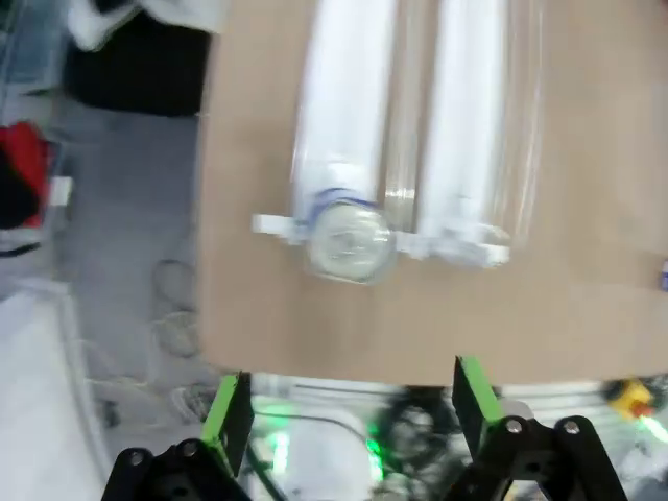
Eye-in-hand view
[request] Report the depth value at the spot at x=110, y=453. (in cm)
[reply] 147cm
[request] Give me the direct distance from the spot at x=53, y=316 to the spot at x=110, y=453. (in cm)
[reply] 77cm
[request] Quick sanity check: the spot at x=436, y=236 more than 20cm out from the camera? Reply YES or NO.
[reply] YES
